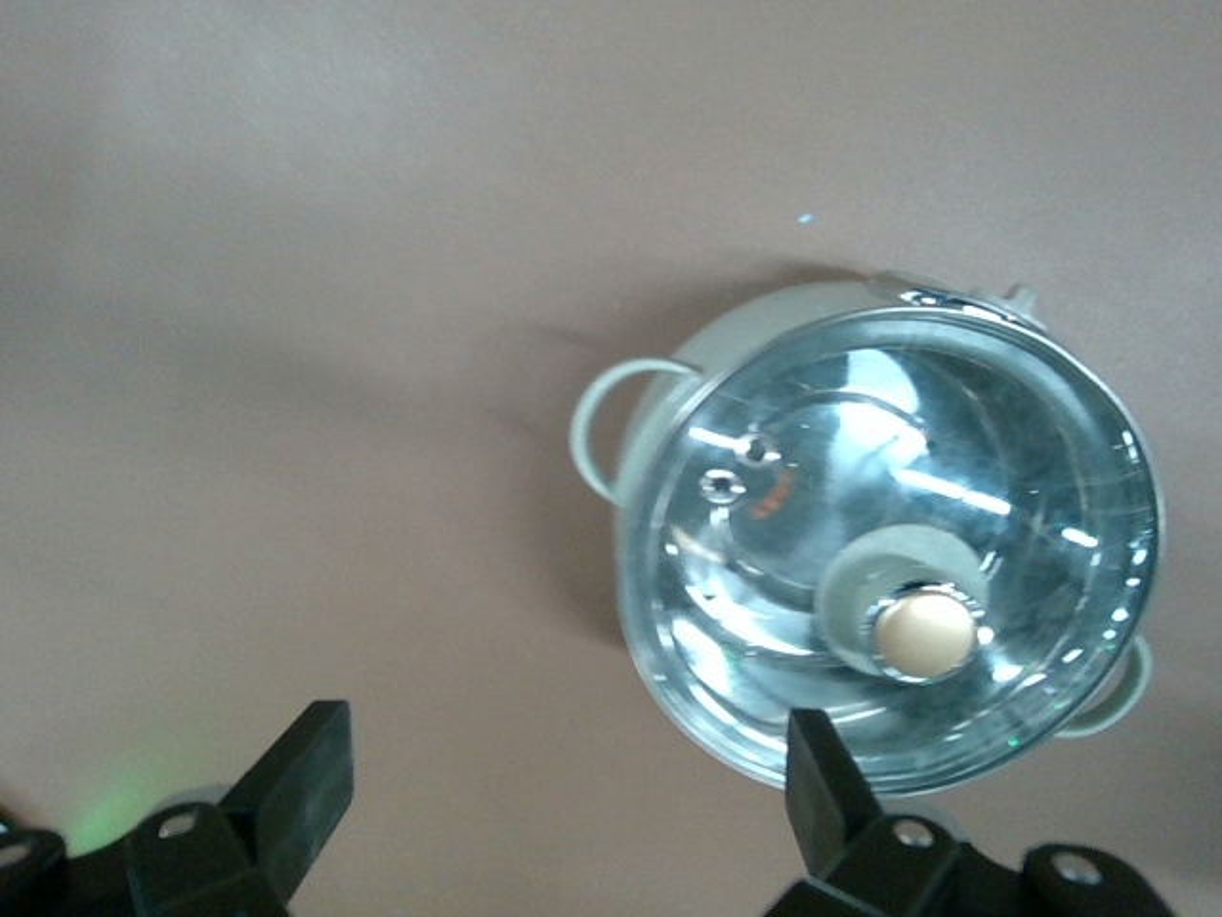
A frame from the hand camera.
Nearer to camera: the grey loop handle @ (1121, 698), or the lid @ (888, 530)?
The lid is closer.
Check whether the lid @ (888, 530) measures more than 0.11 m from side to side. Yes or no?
Yes
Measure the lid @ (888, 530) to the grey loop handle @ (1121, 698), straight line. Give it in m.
That's roughly 0.18 m.
